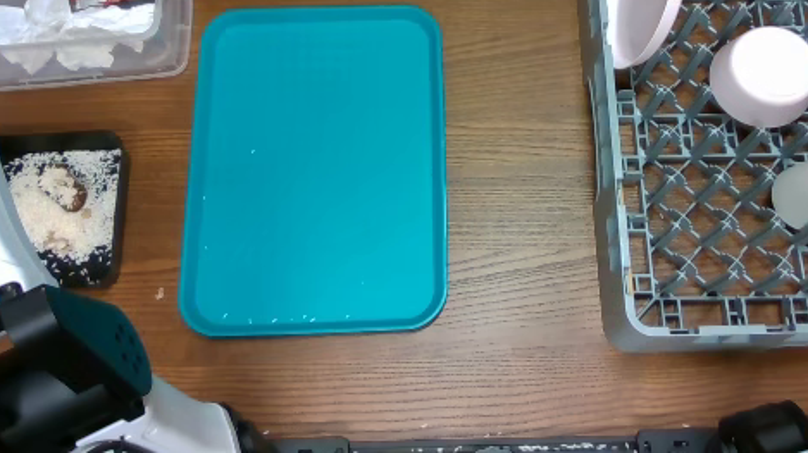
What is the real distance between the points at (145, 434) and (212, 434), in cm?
11.6
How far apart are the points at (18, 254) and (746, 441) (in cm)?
59.0
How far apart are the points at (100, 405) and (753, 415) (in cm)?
54.4
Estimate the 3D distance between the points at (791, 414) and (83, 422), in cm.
57.6
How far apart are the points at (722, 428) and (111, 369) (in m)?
0.545
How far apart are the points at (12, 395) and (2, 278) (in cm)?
8.3
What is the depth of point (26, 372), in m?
0.457
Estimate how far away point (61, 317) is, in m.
0.411
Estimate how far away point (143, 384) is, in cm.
48.3
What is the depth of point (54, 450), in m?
0.482
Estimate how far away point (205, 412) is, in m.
0.657
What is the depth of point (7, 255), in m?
0.425
